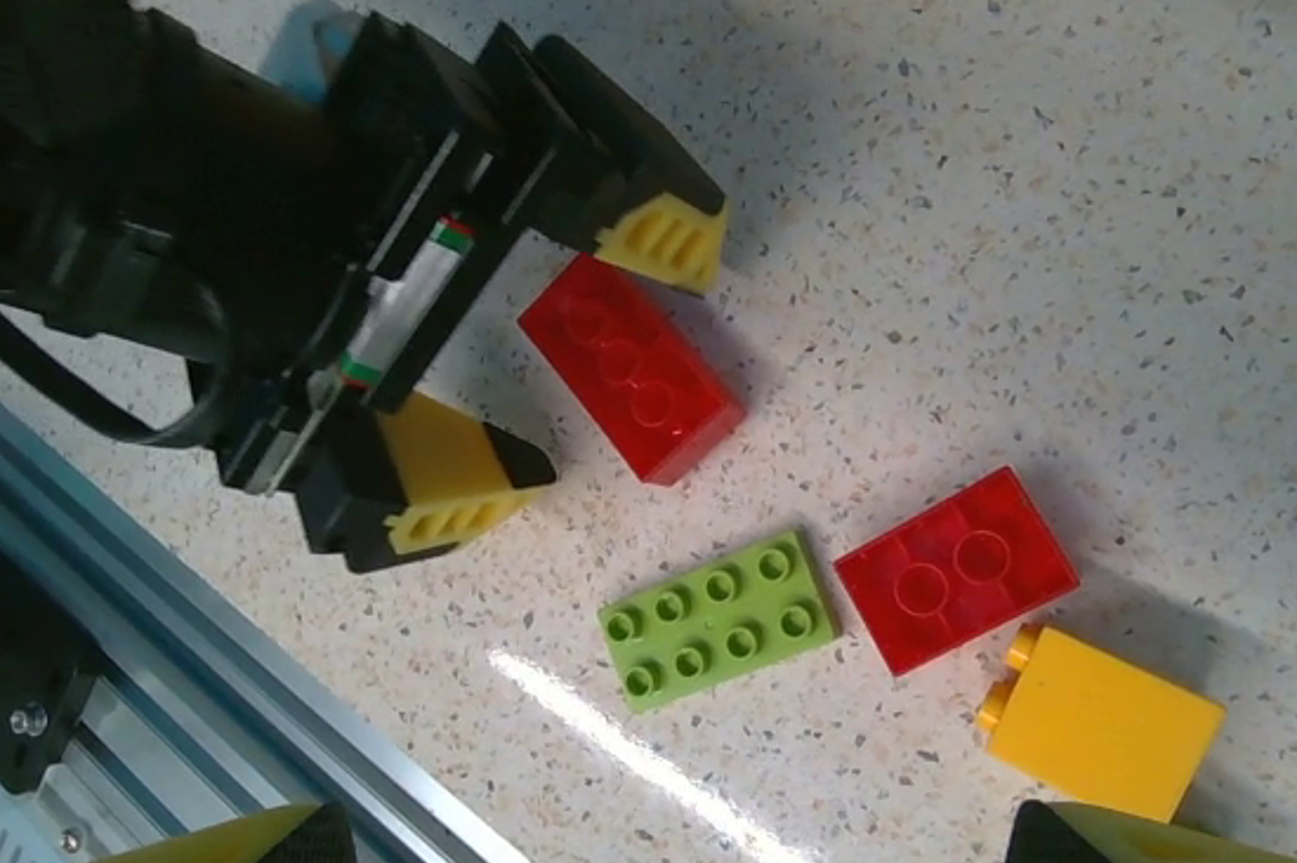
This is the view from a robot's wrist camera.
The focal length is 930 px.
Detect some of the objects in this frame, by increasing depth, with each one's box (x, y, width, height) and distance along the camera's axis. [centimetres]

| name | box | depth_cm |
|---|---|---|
| yellow toy brick | [976, 625, 248, 196] | 19.5 |
| red toy brick | [835, 467, 245, 207] | 21.6 |
| green toy brick | [599, 531, 241, 181] | 24.8 |
| red toy brick | [519, 255, 226, 231] | 25.4 |

